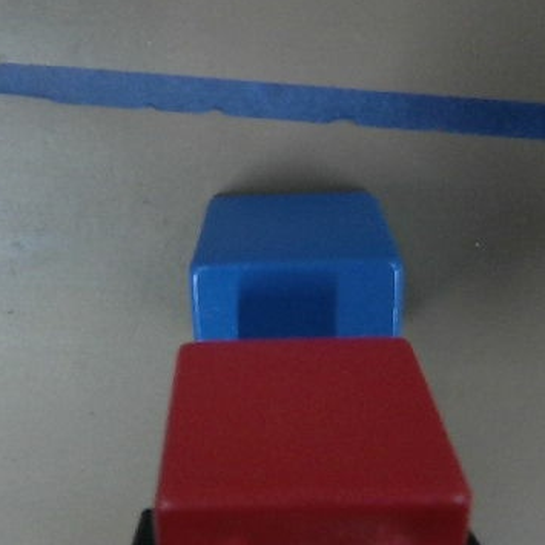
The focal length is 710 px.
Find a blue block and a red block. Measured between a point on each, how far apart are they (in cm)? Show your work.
Blue block: at (295, 264), depth ~ 16.4 cm
Red block: at (310, 442), depth ~ 12.1 cm
Offset across the image ~ 3.1 cm
Depth offset = 16.4 - 12.1 = 4.3 cm
Total distance = sqrt(offset across the image**2 + depth offset**2) = sqrt(3.1**2 + 4.3**2) = 5.3 cm
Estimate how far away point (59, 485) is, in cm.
26.0
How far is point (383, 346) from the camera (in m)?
0.146
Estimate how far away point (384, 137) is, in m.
0.200
